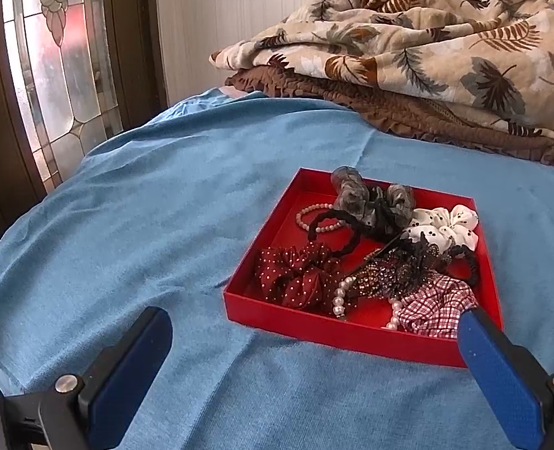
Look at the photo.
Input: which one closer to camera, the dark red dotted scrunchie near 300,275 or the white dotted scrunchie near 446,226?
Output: the dark red dotted scrunchie
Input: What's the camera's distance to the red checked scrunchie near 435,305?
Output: 25.9 cm
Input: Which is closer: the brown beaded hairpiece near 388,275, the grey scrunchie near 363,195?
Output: the brown beaded hairpiece
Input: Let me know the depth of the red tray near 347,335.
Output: 25.2 cm
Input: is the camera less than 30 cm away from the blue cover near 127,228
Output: no
